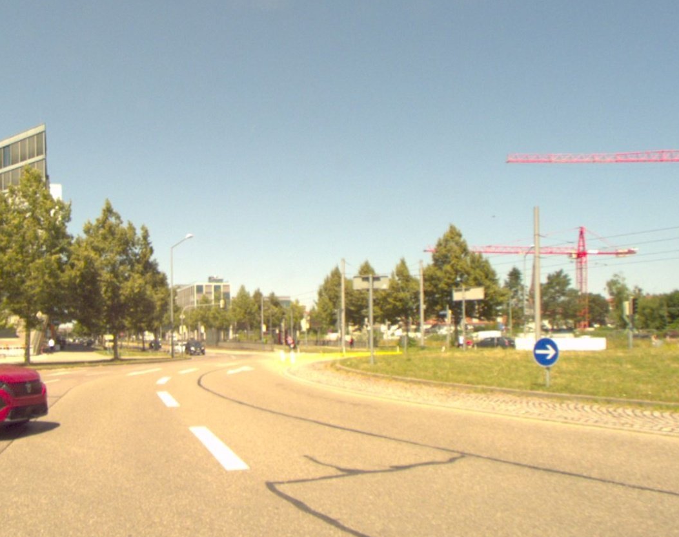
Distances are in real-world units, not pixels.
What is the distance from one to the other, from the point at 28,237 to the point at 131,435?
96.2 feet

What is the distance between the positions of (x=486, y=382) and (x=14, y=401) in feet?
36.1

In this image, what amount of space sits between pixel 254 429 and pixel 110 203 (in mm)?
39516

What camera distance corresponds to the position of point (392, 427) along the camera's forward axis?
9737mm

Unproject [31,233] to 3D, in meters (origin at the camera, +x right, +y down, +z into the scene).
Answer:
(-18.81, -2.36, 32.84)

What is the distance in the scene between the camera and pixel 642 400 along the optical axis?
11.6m

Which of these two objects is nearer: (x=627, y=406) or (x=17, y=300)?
(x=627, y=406)

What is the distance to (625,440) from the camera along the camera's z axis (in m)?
8.95

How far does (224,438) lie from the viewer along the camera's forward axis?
853cm

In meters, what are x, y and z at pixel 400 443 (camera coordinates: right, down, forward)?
(0.75, 2.44, 8.45)

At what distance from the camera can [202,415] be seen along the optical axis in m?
10.9

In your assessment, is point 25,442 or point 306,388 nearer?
point 25,442

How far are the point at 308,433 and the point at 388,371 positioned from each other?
9808 millimetres

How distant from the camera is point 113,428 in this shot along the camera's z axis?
936cm

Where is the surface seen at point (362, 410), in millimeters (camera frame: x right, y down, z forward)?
(326, 2810, 11927)

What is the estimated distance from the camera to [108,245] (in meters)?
42.1

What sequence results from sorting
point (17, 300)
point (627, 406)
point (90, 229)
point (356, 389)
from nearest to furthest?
point (627, 406)
point (356, 389)
point (17, 300)
point (90, 229)

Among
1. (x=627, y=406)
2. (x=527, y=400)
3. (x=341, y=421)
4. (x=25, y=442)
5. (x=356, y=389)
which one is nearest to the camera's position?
(x=25, y=442)

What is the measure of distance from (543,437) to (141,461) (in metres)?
5.72

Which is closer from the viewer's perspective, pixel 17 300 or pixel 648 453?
pixel 648 453

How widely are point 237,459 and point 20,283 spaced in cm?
3073

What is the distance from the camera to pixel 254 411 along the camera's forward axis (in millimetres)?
11694

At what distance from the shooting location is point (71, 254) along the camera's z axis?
1424 inches
